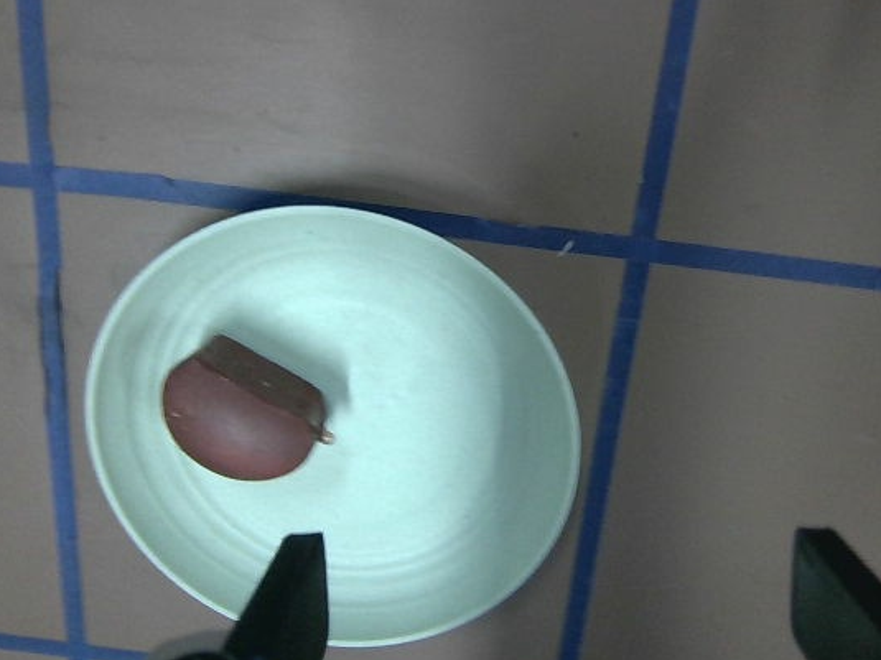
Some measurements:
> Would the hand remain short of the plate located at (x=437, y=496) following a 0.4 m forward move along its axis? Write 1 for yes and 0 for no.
0
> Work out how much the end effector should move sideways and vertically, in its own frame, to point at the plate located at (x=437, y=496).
3.8 cm left, 6.0 cm down
